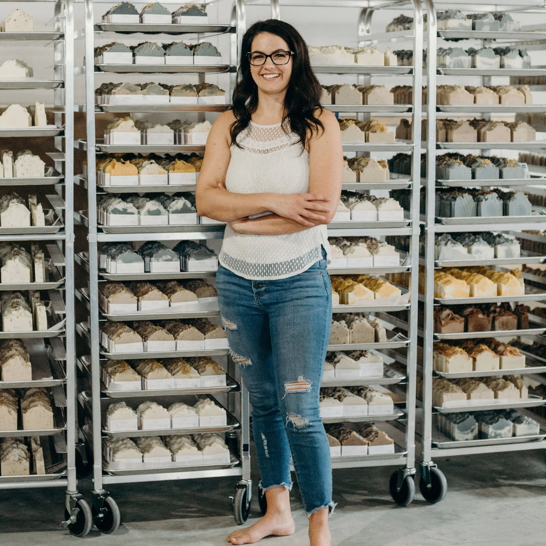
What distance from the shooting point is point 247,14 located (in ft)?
16.7

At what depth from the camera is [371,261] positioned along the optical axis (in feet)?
13.6

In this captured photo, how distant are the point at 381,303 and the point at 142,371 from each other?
121 cm

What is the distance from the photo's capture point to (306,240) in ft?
11.1

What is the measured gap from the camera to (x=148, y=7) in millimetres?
3826

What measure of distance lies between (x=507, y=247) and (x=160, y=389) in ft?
6.18

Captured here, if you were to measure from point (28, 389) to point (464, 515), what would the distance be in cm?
224

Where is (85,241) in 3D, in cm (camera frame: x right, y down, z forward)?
(-107, -18, 486)

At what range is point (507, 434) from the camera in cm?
441

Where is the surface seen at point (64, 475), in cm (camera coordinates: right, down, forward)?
(-97, 95, 399)

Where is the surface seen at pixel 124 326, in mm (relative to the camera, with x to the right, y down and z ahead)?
(-705, 256, 4051)

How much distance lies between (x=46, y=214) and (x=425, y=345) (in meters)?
1.99

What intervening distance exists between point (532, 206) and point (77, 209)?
2.65 m

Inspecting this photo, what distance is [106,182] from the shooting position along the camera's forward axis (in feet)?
12.5

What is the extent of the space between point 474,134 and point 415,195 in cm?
47

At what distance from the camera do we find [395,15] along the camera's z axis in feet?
17.9

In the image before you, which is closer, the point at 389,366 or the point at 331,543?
the point at 331,543

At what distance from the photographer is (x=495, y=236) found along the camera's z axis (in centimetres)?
443

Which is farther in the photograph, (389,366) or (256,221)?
(389,366)

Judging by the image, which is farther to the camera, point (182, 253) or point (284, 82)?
point (182, 253)

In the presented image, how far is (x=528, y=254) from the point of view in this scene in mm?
4496
